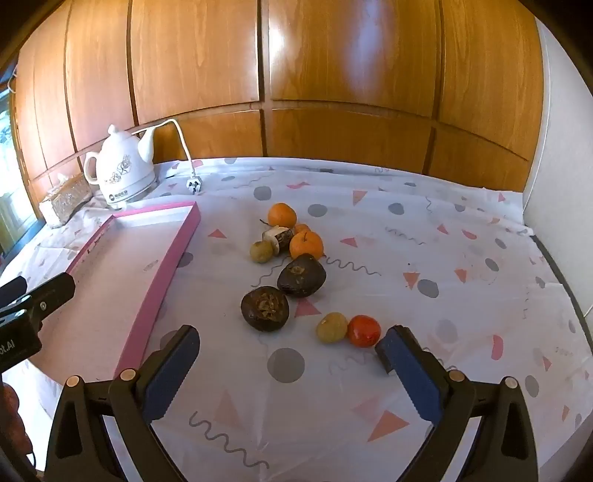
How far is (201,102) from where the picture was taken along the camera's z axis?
412mm

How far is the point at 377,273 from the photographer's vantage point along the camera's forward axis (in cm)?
25.1

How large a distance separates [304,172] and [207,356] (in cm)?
39.5

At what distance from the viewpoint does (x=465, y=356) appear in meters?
0.160

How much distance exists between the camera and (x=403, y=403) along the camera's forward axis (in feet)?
0.448

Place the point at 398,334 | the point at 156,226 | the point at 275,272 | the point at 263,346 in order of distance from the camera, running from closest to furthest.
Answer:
the point at 398,334 < the point at 263,346 < the point at 275,272 < the point at 156,226

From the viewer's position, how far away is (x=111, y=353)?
158 millimetres

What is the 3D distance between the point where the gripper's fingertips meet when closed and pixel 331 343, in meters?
0.075

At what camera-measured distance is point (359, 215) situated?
13.49 inches

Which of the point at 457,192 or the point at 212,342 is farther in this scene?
the point at 457,192

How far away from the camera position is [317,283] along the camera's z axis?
0.698 ft

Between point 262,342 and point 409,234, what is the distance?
0.859 feet

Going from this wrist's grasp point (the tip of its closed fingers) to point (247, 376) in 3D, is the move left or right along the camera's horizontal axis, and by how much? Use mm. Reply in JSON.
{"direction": "left", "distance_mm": 36}

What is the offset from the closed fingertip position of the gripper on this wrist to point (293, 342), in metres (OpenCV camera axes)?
(0.001, 0.035, 0.058)

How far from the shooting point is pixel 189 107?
0.419 meters

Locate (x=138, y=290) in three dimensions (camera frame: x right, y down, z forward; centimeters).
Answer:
(-17.9, 3.7, 22.1)

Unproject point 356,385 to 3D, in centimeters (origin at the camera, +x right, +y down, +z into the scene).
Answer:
(5.1, 9.9, 15.5)

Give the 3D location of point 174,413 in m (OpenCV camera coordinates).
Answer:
(-0.091, 0.120, 0.129)

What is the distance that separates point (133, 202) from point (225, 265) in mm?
319

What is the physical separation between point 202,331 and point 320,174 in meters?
0.377

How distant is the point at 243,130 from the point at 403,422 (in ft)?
1.860

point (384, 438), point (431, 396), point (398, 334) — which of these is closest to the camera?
point (431, 396)

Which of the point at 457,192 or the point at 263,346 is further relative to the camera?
the point at 457,192

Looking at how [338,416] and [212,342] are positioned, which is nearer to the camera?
[338,416]

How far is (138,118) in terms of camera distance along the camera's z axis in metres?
0.433

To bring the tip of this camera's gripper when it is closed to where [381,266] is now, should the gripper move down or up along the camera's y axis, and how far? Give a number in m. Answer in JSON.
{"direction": "up", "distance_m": 0.027}

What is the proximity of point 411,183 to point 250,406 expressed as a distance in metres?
0.495
